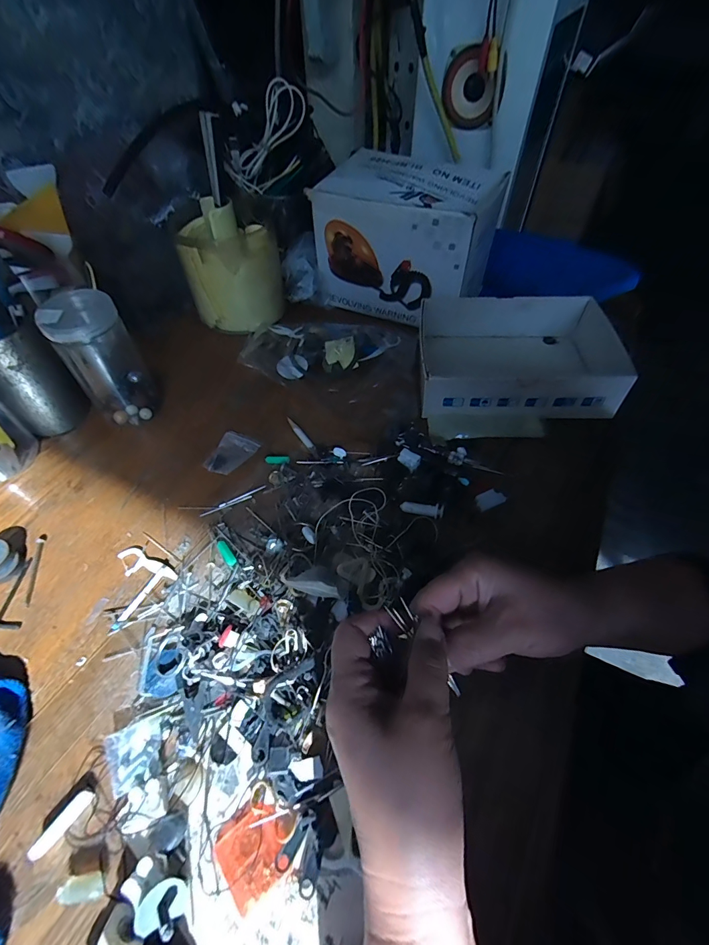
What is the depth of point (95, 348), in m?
0.369
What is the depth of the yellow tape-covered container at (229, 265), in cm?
51.1
